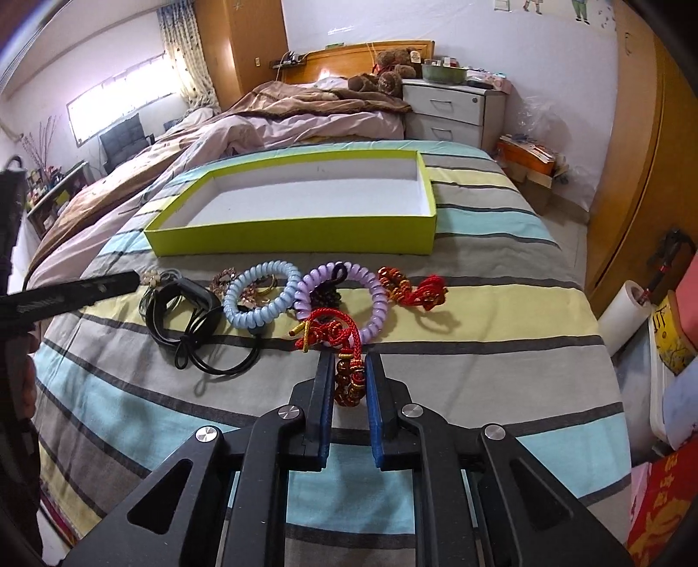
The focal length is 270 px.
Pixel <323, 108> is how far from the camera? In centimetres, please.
94.5
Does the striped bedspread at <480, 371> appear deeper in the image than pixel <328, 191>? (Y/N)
N.
